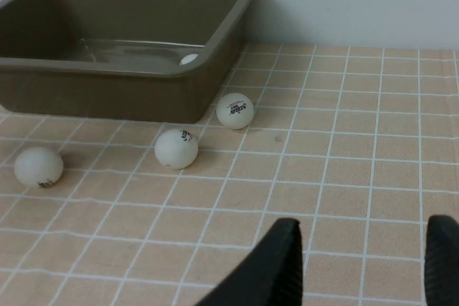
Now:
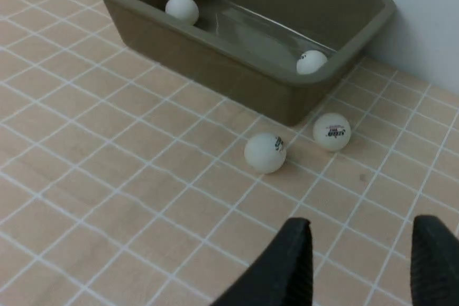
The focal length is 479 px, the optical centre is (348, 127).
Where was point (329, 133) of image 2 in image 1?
[232, 111]
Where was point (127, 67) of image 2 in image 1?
[18, 129]
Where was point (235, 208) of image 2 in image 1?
[165, 205]
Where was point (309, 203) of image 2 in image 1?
[235, 176]
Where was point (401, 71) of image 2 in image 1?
[284, 45]
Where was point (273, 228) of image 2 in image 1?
[208, 208]
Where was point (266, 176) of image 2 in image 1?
[186, 169]
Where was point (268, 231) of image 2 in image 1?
[204, 211]
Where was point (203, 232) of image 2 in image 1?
[141, 234]
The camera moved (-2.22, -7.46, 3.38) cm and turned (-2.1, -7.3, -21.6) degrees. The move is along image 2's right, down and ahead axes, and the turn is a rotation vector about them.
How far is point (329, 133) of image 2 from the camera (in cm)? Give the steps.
Same point in image 1: (232, 111)
Lens distortion: small
Without the rotation = (232, 111) rotated by (2.1, 7.3, 21.6) degrees = (310, 65)
Parallax in y = 65 - 133 = -68 px
Pixels from centre = 65 - 127 = -62 px
Depth = (focal length * move down - pixels from centre * move ahead) / parallax = (479 * (-7.46) - (-62) * 3.38) / (-68) = (-3573.34 - (-209.56)) / (-68) = -3363.78 / (-68) = 49.5 cm
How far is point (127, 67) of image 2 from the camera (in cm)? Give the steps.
Same point in image 1: (18, 129)
Lens distortion: small
Without the rotation = (18, 129) rotated by (2.1, 7.3, 21.6) degrees = (122, 10)
Parallax in y = 10 - 67 = -57 px
Pixels from centre = 10 - 127 = -117 px
Depth = (focal length * move down - pixels from centre * move ahead) / parallax = (479 * (-7.46) - (-117) * 3.38) / (-57) = (-3573.34 - (-395.46)) / (-57) = -3177.88 / (-57) = 55.8 cm
